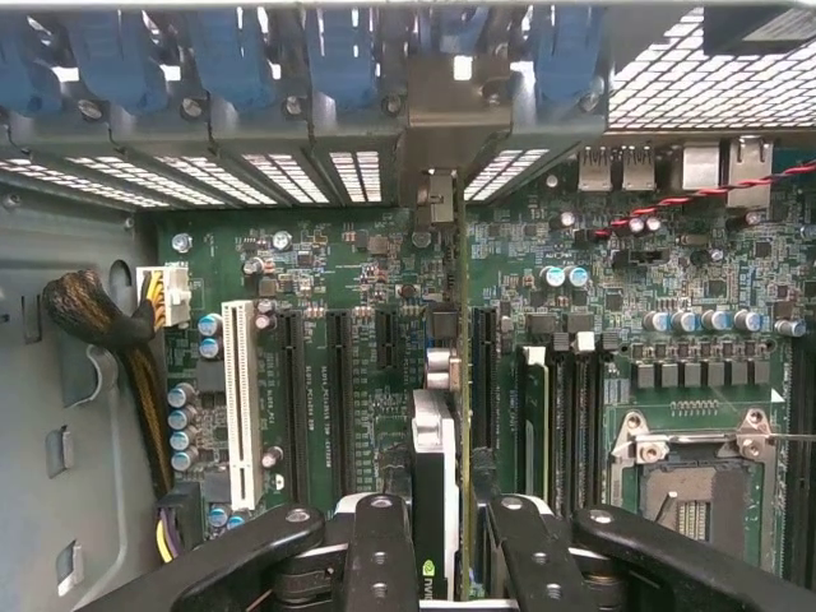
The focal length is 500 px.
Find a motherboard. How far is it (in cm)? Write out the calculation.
Location: (630, 360)
Edges: (166, 335), (790, 374)
Apparent size = sqrt((790 - 166)^2 + (374 - 335)^2) = 625 px
Real size ≈ 27.4 cm
Depth = focal length * real size / apparent size = 500 * 27.4 / 625 = 21.9 cm
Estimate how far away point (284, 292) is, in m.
0.212
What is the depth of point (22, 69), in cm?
8.8
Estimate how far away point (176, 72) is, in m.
0.098
